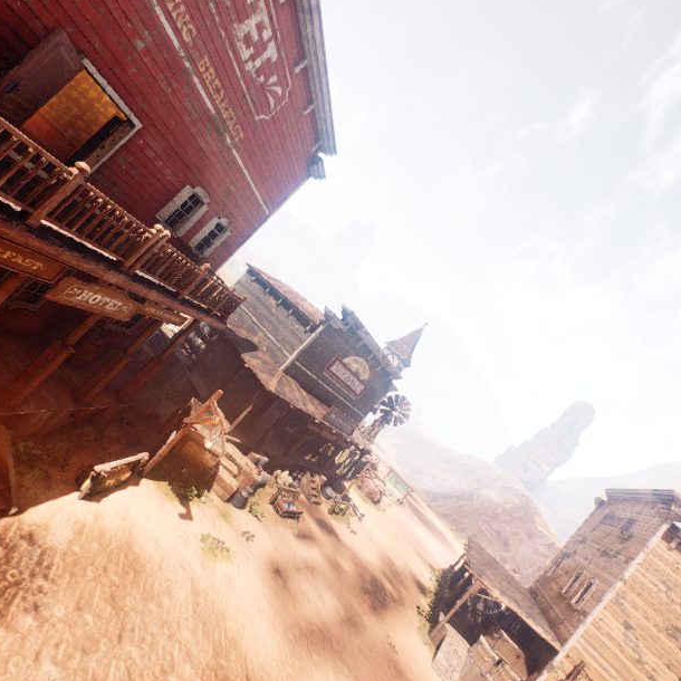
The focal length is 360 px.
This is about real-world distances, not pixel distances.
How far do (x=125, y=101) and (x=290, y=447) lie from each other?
51.7 feet

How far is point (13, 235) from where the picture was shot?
470 cm

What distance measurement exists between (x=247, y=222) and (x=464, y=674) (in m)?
21.9

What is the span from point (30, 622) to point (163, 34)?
36.3 ft

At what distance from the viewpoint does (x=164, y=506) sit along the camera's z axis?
1045 cm

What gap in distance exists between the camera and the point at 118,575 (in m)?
7.65

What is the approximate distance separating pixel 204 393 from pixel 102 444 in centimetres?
681

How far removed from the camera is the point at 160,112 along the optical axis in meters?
8.47

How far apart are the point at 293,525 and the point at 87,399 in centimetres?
987

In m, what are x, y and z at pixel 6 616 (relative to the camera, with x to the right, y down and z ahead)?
(-5.22, 4.31, 5.67)

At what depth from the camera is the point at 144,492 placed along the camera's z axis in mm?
10255

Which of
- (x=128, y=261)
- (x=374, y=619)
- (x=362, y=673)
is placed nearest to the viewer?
(x=128, y=261)

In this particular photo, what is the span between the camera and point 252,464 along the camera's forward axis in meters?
15.3

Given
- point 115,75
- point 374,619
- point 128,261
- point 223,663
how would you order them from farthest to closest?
point 374,619 → point 223,663 → point 115,75 → point 128,261

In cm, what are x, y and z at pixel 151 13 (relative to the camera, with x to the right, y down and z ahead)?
(-371, -640, 694)

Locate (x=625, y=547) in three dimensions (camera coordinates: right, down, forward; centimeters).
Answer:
(1373, 996, 1725)

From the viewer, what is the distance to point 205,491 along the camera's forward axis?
40.0 ft

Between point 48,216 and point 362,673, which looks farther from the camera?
point 362,673

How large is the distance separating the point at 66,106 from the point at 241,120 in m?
4.64

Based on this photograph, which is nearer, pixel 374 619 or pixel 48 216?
pixel 48 216

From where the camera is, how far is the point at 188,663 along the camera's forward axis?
728 centimetres

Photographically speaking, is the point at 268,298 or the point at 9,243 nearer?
the point at 9,243

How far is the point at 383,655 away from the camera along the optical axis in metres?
12.9
